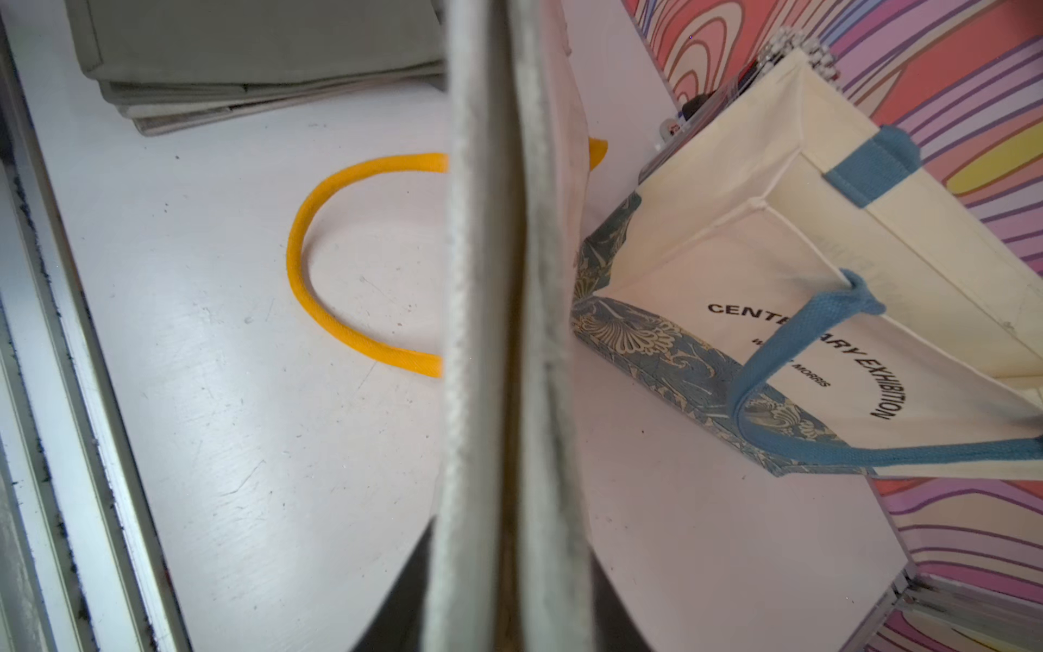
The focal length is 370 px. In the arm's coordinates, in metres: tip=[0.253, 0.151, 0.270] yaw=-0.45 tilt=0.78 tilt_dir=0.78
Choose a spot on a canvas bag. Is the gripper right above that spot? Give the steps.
Canvas bag: at (736, 234)
Where the gripper would land: (414, 460)
Gap right in the image ~ 0.144 m
Gap up in the image ~ 0.124 m
Image right, in the arm's axes = (cos(yaw), sin(yaw)) = (cos(-0.45), sin(-0.45)) = (0.900, -0.435)
Image up, in the arm's axes = (-sin(yaw), cos(yaw)) = (0.435, 0.900)
Move = gap right * image right + gap up * image up = 0.144 * (0.900, -0.435) + 0.124 * (0.435, 0.900) = (0.184, 0.049) m
Target = tip + move = (0.253, 0.151) + (0.184, 0.049) = (0.437, 0.200) m
Length of the move = sqrt(0.184**2 + 0.049**2) = 0.190 m
Lined up (within 0.02 m)? 0.190 >= 0.02, so no
